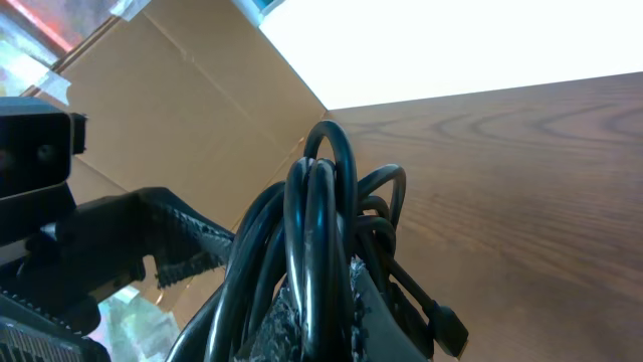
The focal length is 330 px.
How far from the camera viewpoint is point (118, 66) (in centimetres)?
81.4

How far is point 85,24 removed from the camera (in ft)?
2.539

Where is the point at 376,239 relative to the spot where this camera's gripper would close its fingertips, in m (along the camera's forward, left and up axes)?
(0.043, -0.025, 0.009)

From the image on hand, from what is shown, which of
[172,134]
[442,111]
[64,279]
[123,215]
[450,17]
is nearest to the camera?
[64,279]

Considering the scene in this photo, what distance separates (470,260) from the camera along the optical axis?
0.455m

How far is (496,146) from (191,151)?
0.769 m

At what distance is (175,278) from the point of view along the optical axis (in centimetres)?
21.9

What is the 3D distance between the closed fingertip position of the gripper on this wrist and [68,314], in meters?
0.160

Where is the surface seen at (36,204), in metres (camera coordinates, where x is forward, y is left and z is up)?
(0.168, 0.147, -0.013)

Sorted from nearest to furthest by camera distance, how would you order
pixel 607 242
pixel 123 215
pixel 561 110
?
pixel 123 215, pixel 607 242, pixel 561 110

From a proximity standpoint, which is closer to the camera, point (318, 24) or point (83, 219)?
point (83, 219)

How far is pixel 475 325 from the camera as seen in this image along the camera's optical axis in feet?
1.302

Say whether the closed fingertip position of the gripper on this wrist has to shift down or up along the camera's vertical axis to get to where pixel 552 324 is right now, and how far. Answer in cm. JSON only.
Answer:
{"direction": "down", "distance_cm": 12.2}

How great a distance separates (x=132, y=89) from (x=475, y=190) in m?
0.837

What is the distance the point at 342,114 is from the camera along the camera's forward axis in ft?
3.464

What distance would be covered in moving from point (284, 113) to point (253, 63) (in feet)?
0.589

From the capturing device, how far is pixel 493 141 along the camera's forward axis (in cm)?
57.1

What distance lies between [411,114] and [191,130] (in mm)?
603

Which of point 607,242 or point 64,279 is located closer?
point 64,279

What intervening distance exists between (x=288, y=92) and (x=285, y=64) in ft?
0.280

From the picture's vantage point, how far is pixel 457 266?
0.462m

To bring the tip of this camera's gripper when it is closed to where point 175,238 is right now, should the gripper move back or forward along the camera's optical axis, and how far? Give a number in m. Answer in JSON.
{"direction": "forward", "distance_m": 0.116}

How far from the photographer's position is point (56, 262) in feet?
0.568

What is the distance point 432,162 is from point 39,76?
0.890 meters

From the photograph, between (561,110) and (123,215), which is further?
(561,110)

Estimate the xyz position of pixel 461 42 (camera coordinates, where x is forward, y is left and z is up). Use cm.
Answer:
(62.0, -27.4, 26.1)

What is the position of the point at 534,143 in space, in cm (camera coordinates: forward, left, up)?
(51.5, -34.4, 5.7)
